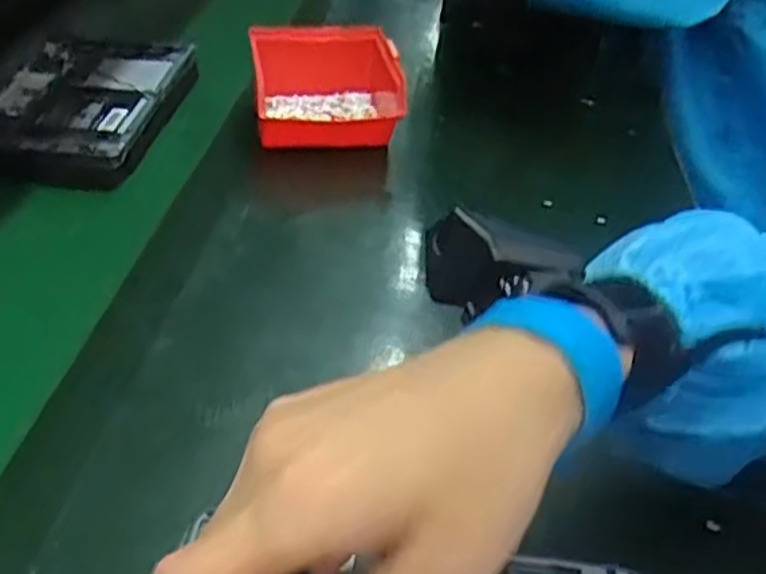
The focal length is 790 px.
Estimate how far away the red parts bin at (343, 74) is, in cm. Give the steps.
Opposite edges: (253, 87), (407, 87)
Physical span ≈ 13.7 cm
Span in pixels = 407 - 253 = 154 px
Distance = focal length × physical span / span in pixels = 790 × 13.7 / 154 = 70.3 cm
